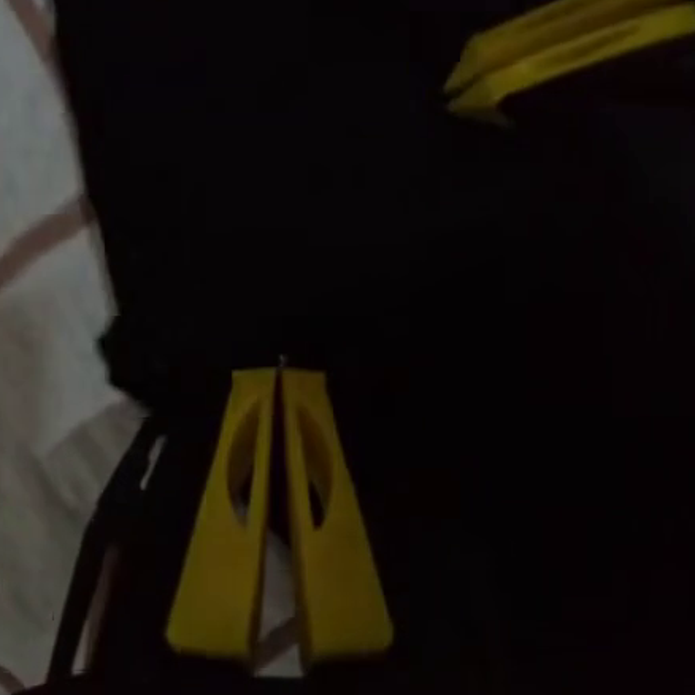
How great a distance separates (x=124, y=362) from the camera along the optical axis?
176 mm

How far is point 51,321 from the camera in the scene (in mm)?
168

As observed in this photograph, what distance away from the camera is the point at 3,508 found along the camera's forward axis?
0.155m

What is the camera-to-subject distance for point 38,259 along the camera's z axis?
16.6 centimetres

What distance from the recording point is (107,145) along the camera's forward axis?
178mm

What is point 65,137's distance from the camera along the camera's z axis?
0.562ft

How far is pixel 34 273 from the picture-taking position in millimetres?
165

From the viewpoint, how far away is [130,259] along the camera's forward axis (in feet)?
0.588

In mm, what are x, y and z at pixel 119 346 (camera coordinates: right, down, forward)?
(-98, -1, 176)

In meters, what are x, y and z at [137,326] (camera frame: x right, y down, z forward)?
(-0.089, -0.010, 0.176)

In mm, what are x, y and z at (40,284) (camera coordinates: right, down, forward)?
(-135, -31, 166)

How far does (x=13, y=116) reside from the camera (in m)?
0.161
